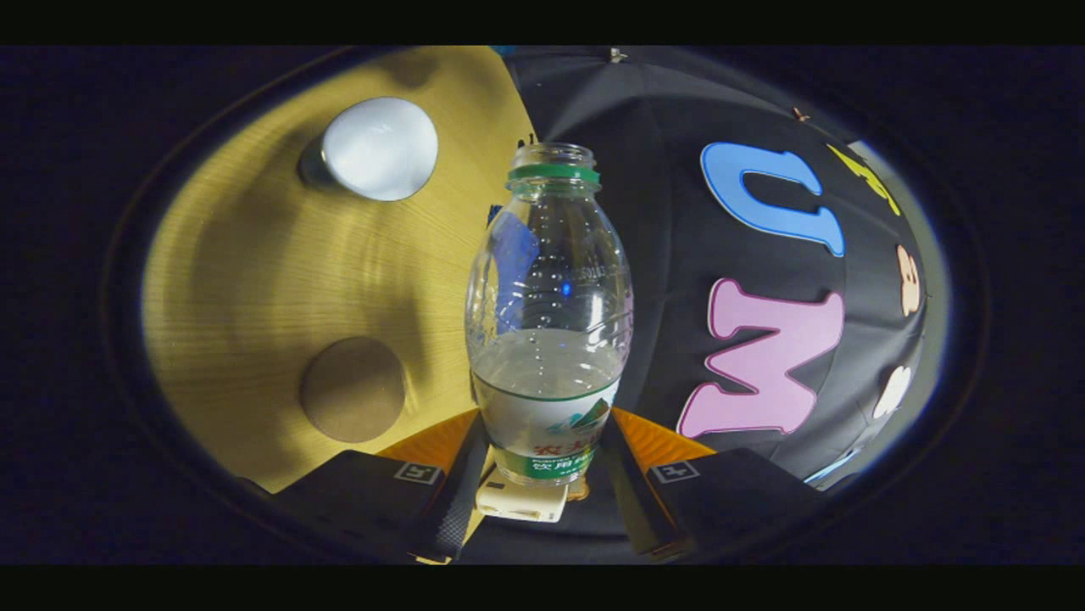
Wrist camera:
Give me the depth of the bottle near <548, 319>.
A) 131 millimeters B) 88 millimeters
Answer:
B
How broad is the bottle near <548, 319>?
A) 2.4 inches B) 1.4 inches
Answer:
A
